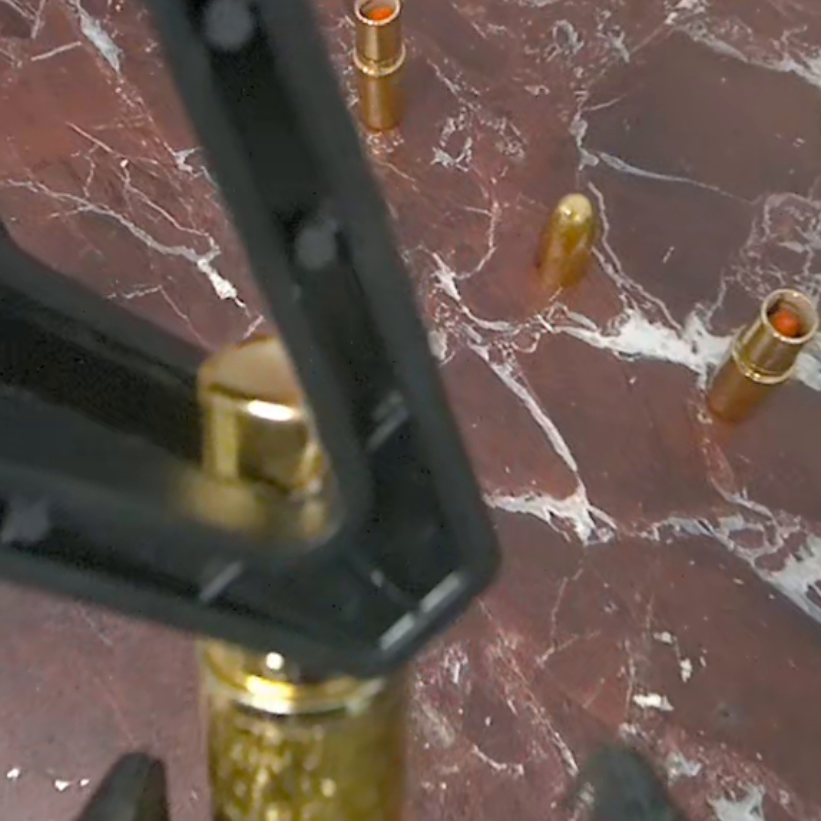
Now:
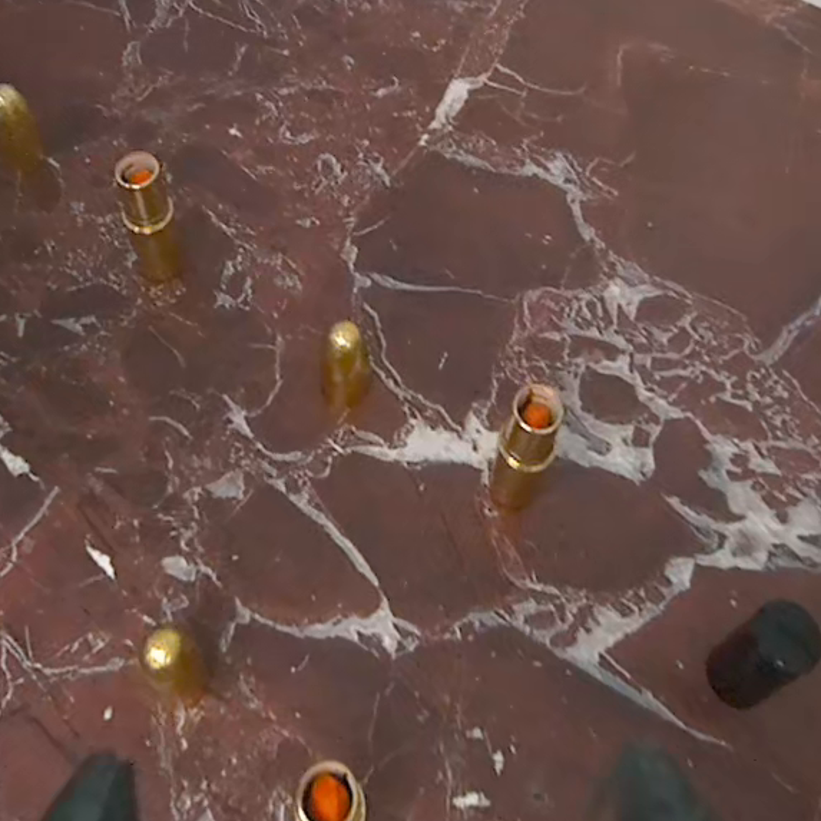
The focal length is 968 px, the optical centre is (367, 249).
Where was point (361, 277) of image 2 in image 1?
[589, 154]
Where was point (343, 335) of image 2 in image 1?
[575, 210]
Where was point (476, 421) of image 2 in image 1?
[698, 323]
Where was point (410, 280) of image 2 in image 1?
[641, 164]
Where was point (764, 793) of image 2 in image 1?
out of view
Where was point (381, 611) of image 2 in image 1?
[577, 495]
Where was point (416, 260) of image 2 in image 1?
[649, 144]
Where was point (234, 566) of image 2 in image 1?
hidden
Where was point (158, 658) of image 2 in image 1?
hidden
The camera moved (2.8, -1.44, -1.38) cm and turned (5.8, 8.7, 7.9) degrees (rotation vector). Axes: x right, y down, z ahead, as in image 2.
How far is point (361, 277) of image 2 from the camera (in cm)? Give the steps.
In image 1: (589, 154)
Lens distortion: small
With the camera's turn undone = (589, 154) rotated by (-5.8, -8.7, -7.9) degrees = (430, 234)
Disparity in x = 430 - 361 = 69 px
Pixels from centre = 430 - 367 = 63 px
Depth = (focal length * move right - pixels from centre * move ahead) / disparity = (968 * 2.8 - 63 * (-1.38)) / 69 = (2710.4 - (-86.94)) / 69 = 2797.34 / 69 = 40.5 cm
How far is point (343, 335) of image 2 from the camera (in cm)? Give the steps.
In image 1: (575, 210)
Lens distortion: small
With the camera's turn undone = (575, 210) rotated by (-5.8, -8.7, -7.9) degrees = (425, 290)
Disparity in x = 425 - 343 = 82 px
Pixels from centre = 425 - 367 = 58 px
Depth = (focal length * move right - pixels from centre * move ahead) / disparity = (968 * 2.8 - 58 * (-1.38)) / 82 = (2710.4 - (-80.04)) / 82 = 2790.44 / 82 = 34.0 cm
